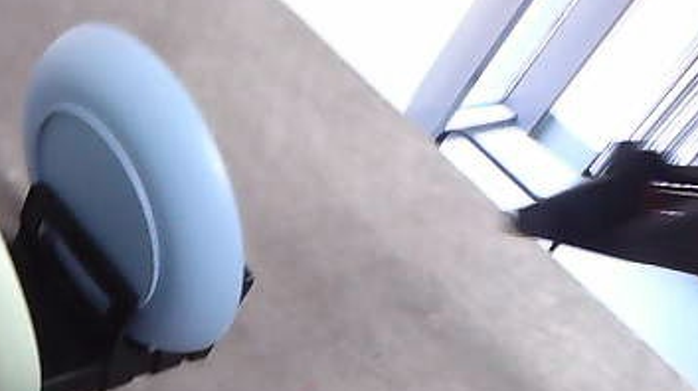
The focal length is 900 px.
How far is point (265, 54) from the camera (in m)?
1.04
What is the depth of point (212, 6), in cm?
105.4
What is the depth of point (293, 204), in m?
0.83
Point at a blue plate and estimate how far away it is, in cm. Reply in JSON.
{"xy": [119, 137], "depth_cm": 45.7}
